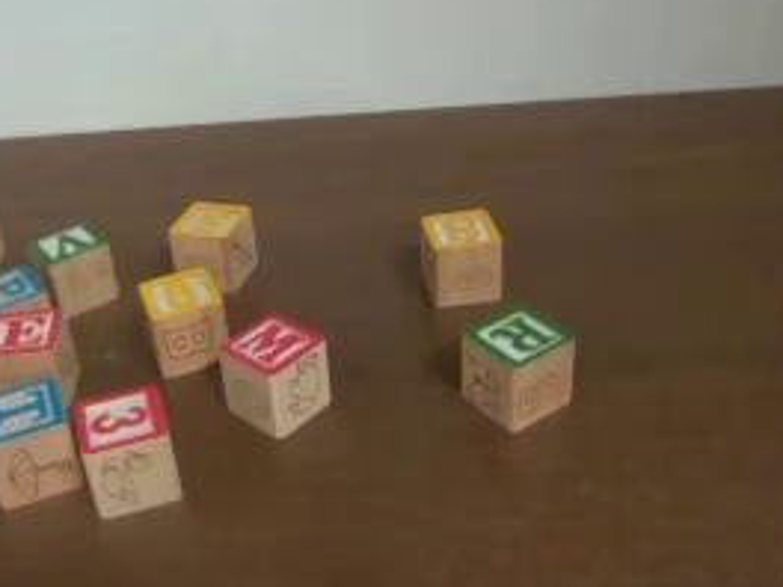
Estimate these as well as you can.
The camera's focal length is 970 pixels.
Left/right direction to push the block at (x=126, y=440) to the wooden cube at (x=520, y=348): right.
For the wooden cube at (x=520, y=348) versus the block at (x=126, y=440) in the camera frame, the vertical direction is up.
